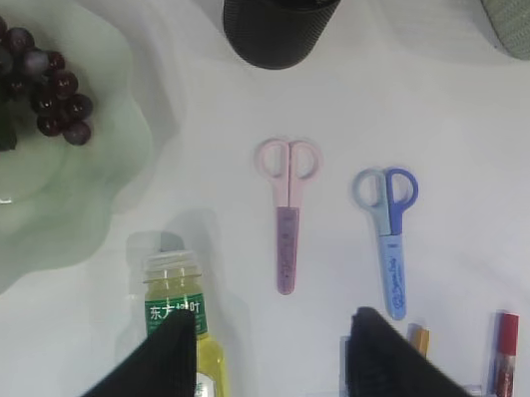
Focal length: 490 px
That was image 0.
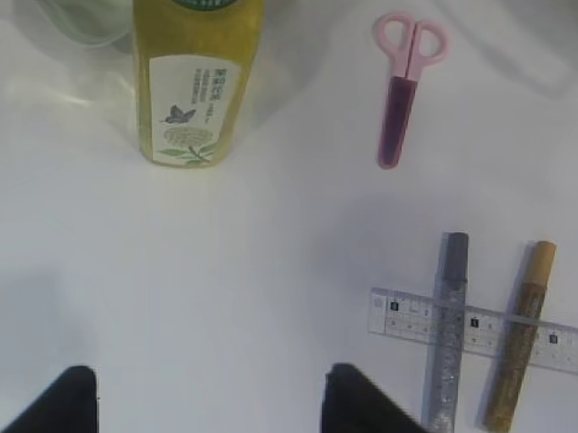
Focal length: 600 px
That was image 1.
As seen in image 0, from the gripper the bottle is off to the left.
